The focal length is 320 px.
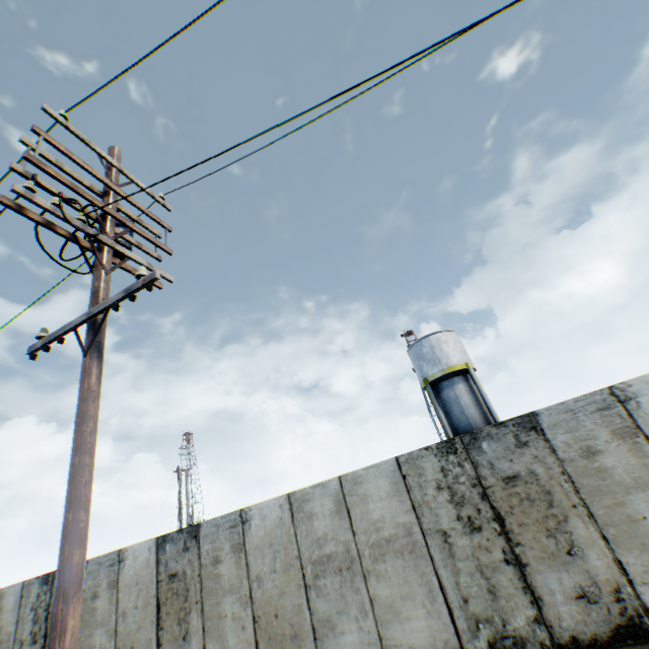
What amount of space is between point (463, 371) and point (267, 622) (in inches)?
805

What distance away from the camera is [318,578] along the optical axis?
595 cm

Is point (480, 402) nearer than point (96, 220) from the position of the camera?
No

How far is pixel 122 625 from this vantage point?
7.25m

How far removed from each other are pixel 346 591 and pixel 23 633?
9074 millimetres

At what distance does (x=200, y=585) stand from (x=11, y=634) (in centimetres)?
632

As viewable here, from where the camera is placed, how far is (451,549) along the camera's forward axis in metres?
5.30

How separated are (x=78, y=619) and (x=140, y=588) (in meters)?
6.16

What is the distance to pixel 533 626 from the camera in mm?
4598

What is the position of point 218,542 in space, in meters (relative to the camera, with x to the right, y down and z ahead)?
(-2.29, 4.71, 7.02)

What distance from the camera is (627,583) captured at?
4.38m

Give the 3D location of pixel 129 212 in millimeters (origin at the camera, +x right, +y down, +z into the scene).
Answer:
(-3567, -2048, 5930)

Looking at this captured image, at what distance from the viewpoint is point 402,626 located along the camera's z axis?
5207mm

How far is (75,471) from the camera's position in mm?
3271

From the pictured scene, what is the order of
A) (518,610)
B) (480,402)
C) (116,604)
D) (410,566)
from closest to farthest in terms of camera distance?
(518,610)
(410,566)
(116,604)
(480,402)

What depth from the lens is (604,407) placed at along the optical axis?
516 centimetres

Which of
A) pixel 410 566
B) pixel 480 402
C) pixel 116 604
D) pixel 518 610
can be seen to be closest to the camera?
pixel 518 610

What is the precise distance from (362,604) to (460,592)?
1.66 meters

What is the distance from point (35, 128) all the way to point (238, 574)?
838 centimetres

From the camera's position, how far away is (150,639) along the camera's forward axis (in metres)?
6.86

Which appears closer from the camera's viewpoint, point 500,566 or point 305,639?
point 500,566

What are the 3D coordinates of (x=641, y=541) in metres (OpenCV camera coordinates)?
(4.36, 2.98, 4.47)

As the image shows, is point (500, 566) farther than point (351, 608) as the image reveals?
No
